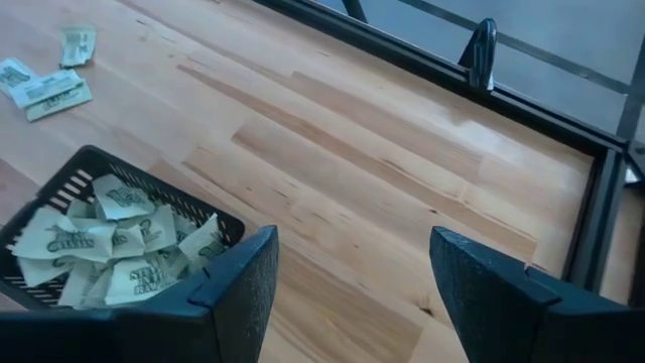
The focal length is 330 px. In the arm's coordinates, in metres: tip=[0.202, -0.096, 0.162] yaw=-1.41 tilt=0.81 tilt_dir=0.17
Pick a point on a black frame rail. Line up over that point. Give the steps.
Black frame rail: pixel (612, 149)
Going straight down, the gripper lands at: (344, 299)
Offset right in the image ~ 0.267 m
Offset up in the image ~ 0.140 m
Image right, in the arm's axes = (cos(yaw), sin(yaw)) = (cos(-1.41), sin(-1.41)) = (0.160, -0.987)
Image up, in the arm's axes = (-sin(yaw), cos(yaw)) = (0.987, 0.160)
Move = offset right * image right + offset up * image up = 0.267 * (0.160, -0.987) + 0.140 * (0.987, 0.160) = (0.181, -0.241) m
New position = tip + move = (0.202, -0.096) + (0.181, -0.241) = (0.383, -0.337) m
Length of the move = sqrt(0.181**2 + (-0.241)**2) = 0.301 m
Already lined up (within 0.02 m)? 0.301 >= 0.02, so no
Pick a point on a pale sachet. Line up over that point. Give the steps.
Pale sachet: pixel (124, 201)
Going straight down, the gripper lands at: (344, 299)
Offset right in the image ~ -0.172 m
Offset up in the image ~ 0.064 m
Image right, in the arm's axes = (cos(yaw), sin(yaw)) = (cos(-1.41), sin(-1.41)) = (0.160, -0.987)
Image up, in the arm's axes = (-sin(yaw), cos(yaw)) = (0.987, 0.160)
Move = offset right * image right + offset up * image up = -0.172 * (0.160, -0.987) + 0.064 * (0.987, 0.160) = (0.036, 0.180) m
New position = tip + move = (0.202, -0.096) + (0.036, 0.180) = (0.238, 0.084) m
Length of the move = sqrt(0.036**2 + 0.180**2) = 0.184 m
Already lined up (within 0.02 m)? 0.184 >= 0.02, so no
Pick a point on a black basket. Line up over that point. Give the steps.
Black basket: pixel (93, 162)
Going straight down, the gripper lands at: (344, 299)
Offset right in the image ~ -0.208 m
Offset up in the image ~ 0.099 m
Image right, in the arm's axes = (cos(yaw), sin(yaw)) = (cos(-1.41), sin(-1.41)) = (0.160, -0.987)
Image up, in the arm's axes = (-sin(yaw), cos(yaw)) = (0.987, 0.160)
Move = offset right * image right + offset up * image up = -0.208 * (0.160, -0.987) + 0.099 * (0.987, 0.160) = (0.064, 0.221) m
New position = tip + move = (0.202, -0.096) + (0.064, 0.221) = (0.266, 0.125) m
Length of the move = sqrt(0.064**2 + 0.221**2) = 0.230 m
Already lined up (within 0.02 m)? 0.230 >= 0.02, so no
